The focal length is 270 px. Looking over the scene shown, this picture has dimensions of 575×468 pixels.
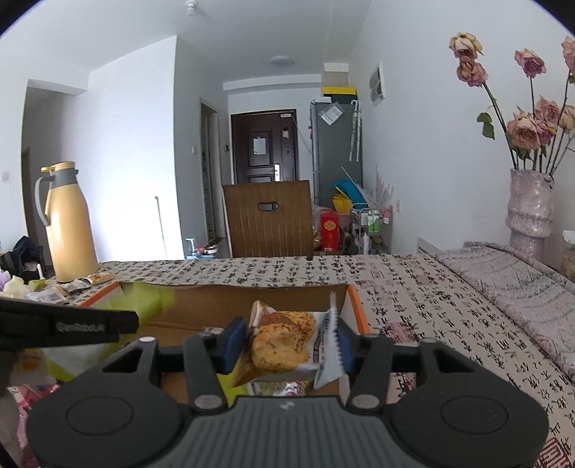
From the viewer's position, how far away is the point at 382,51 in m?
1.498

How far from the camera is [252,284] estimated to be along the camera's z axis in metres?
0.484

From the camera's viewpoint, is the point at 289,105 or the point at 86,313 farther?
the point at 289,105

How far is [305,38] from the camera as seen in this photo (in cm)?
236.4

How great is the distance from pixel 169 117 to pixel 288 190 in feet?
6.600

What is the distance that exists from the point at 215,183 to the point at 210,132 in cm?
80.5

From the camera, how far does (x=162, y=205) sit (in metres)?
2.549

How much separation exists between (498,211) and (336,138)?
7.669 feet

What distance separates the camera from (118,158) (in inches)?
93.85

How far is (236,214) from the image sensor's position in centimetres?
110.5

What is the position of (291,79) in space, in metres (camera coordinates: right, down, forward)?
(0.041, -2.944, 3.647)

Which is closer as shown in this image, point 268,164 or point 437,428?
point 437,428

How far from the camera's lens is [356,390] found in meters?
0.061

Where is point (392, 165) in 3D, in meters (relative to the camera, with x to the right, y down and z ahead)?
(0.762, -0.696, 1.784)

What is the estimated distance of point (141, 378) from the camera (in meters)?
0.060

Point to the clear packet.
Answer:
(284, 342)

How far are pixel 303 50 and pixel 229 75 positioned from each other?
136.1cm

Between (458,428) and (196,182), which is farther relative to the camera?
(196,182)
